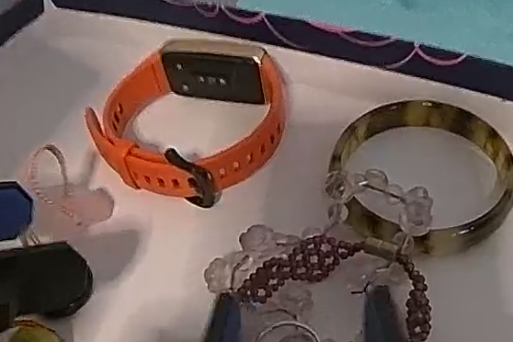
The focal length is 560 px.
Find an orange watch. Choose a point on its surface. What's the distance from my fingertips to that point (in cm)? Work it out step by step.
Where the fingertips would meet: at (303, 325), depth: about 12.9 cm
Orange watch: at (222, 71), depth: about 20.6 cm
Ahead = object depth - fingertip depth = 20.6 - 12.9 = 7.7 cm
Right of the fingertips: about -3.0 cm
Down from the fingertips: about -7.3 cm
Total distance = sqrt(ahead^2 + right^2 + down^2) = sqrt(7.7^2 + (-3.0)^2 + (-7.3)^2) = 11.0 cm
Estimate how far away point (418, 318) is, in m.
0.139
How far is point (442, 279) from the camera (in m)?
0.158
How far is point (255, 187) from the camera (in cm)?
18.7
